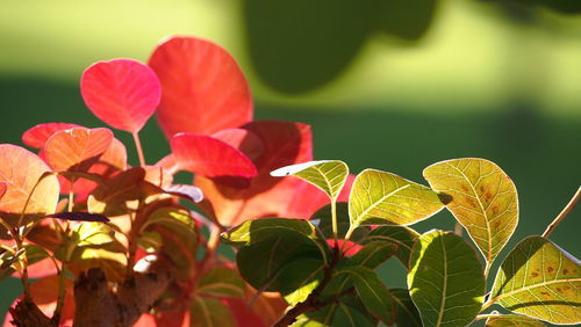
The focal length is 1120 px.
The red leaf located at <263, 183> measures 44 millimeters across.
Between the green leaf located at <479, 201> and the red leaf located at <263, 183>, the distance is 136 millimeters.
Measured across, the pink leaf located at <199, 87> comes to 51 millimeters.
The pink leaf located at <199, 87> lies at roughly 591 millimeters from the camera.
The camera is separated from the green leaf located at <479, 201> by 478 millimeters.
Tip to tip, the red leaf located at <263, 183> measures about 68 millimeters.
